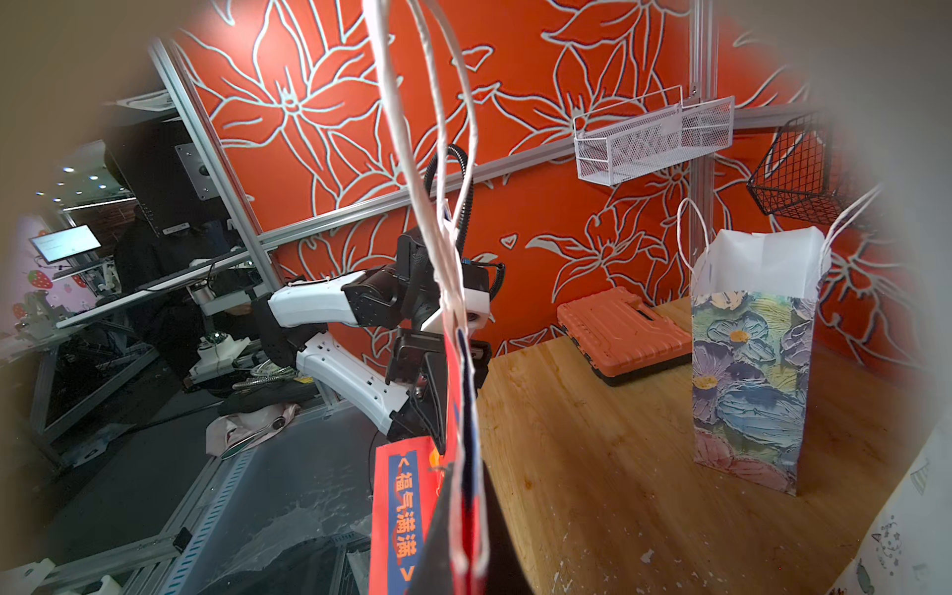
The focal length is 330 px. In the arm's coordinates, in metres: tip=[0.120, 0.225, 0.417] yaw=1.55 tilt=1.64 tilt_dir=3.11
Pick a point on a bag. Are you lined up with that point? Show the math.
Bag: pixel (768, 329)
Where the gripper would land if it went straight down: below the picture
Error right in the picture ≈ 0.302 m
Error up in the picture ≈ 0.261 m
Picture right, in the arm's axes = (cos(yaw), sin(yaw)) = (cos(1.55), sin(1.55)) = (0.021, 1.000)
Picture up, in the arm's axes = (-sin(yaw), cos(yaw)) = (-1.000, 0.021)
Move = error right × picture right + error up × picture up = 0.302 × (0.021, 1.000) + 0.261 × (-1.000, 0.021) = (-0.255, 0.307) m
New position = tip + move = (0.120, 0.225) + (-0.255, 0.307) = (-0.135, 0.532) m
Length of the move = √((-0.255)² + 0.307²) = 0.399 m
Lined up (within 0.02 m)? 0.399 ≥ 0.02, so no
